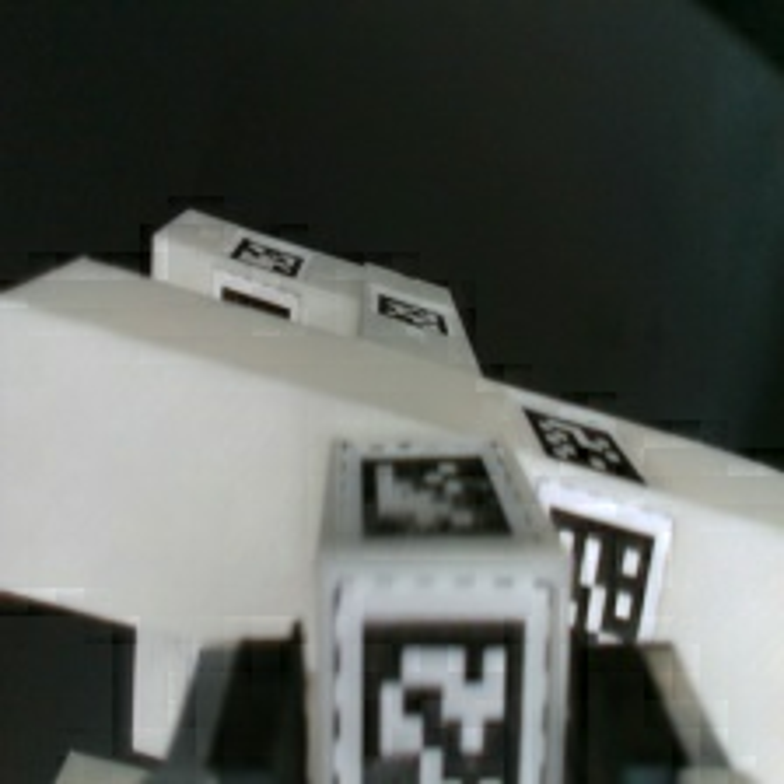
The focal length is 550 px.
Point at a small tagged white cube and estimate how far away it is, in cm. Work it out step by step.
Pixel: (446, 582)
Opposite edges: (320, 612), (565, 612)
Span in the image = 565 − 320 = 245 px
Physical span ≈ 2.8 cm
Distance = focal length × physical span ÷ span in the image = 550 × 2.8 ÷ 245 = 6.3 cm
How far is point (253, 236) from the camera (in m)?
0.18
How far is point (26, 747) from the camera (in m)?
0.21
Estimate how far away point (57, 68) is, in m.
0.18
